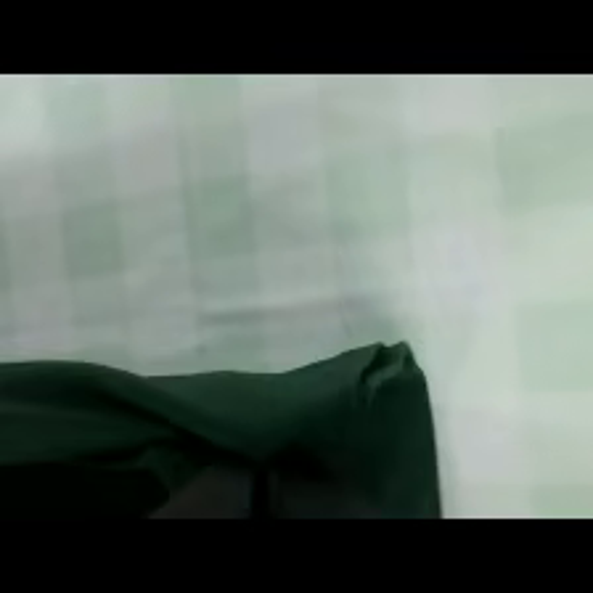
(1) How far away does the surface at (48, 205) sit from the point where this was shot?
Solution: Roughly 35.2 cm.
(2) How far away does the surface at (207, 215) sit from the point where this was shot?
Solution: Roughly 32.4 cm.
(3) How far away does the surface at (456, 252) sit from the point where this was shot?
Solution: Roughly 28.7 cm.
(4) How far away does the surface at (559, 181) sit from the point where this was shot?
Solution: Roughly 27.1 cm.
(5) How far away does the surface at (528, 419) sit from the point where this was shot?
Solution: Roughly 28.2 cm.
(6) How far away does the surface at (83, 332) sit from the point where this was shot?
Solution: Roughly 35.5 cm.
